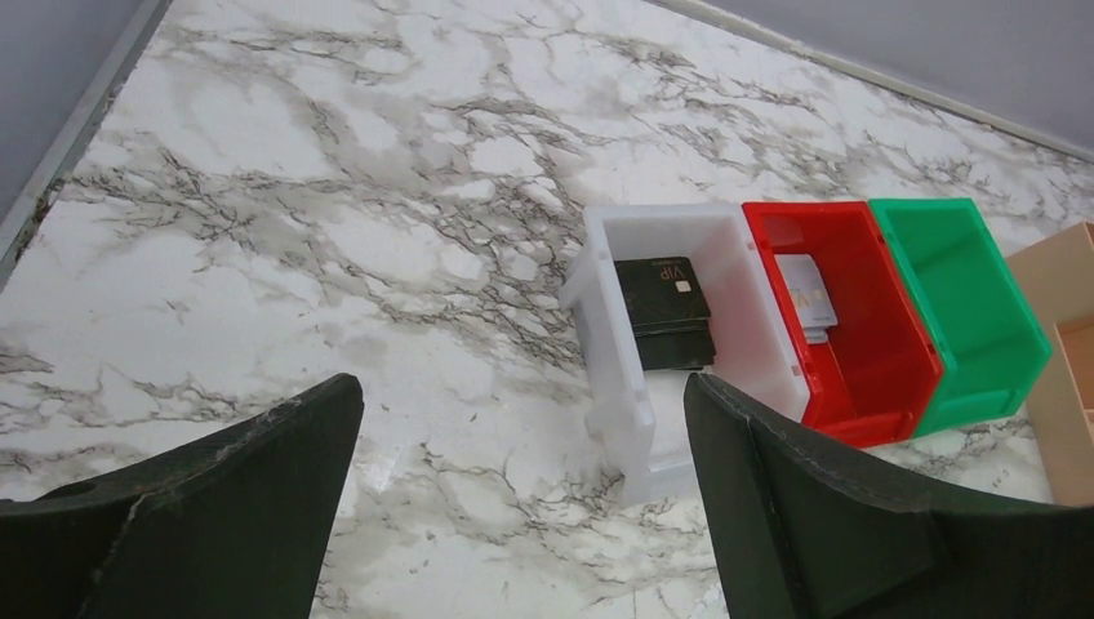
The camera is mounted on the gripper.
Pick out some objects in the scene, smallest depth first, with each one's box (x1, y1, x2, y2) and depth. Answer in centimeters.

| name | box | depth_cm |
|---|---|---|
| white plastic bin | [560, 204, 809, 504] | 30.6 |
| red plastic bin | [743, 201, 943, 447] | 42.4 |
| green plastic bin | [868, 199, 1051, 436] | 45.8 |

